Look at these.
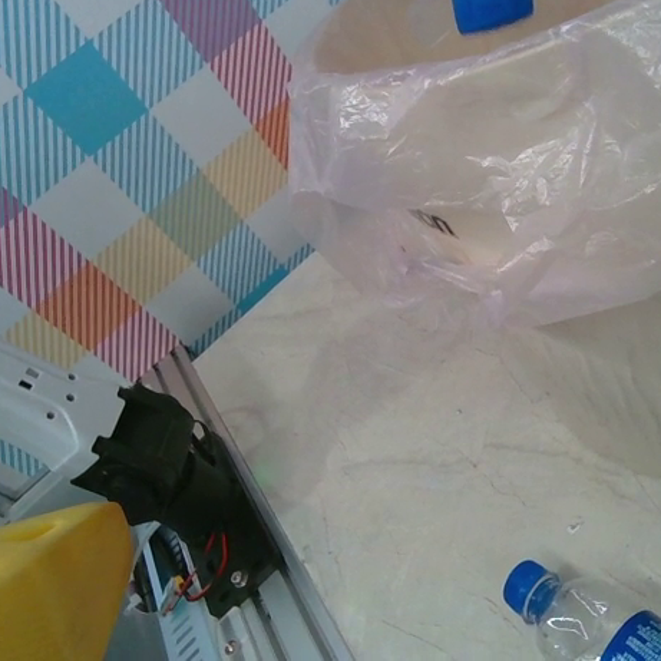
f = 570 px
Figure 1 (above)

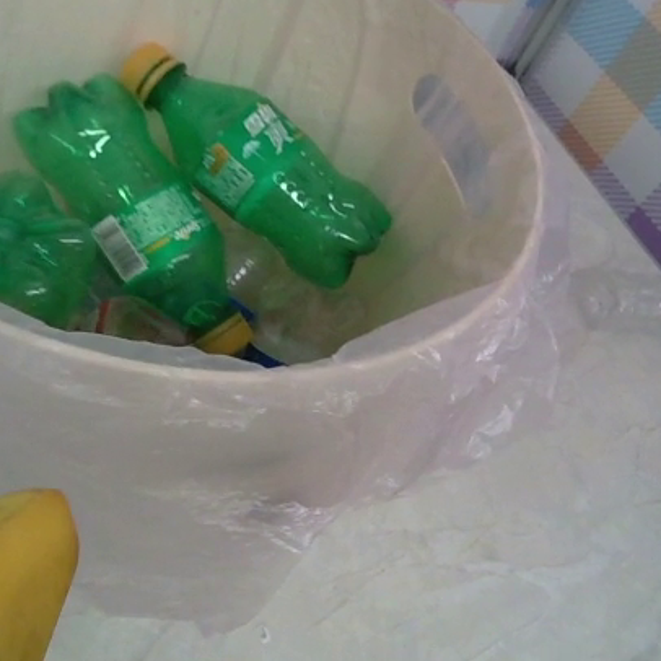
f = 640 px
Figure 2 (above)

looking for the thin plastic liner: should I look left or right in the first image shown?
Right
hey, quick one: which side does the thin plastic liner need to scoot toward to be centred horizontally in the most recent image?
Right
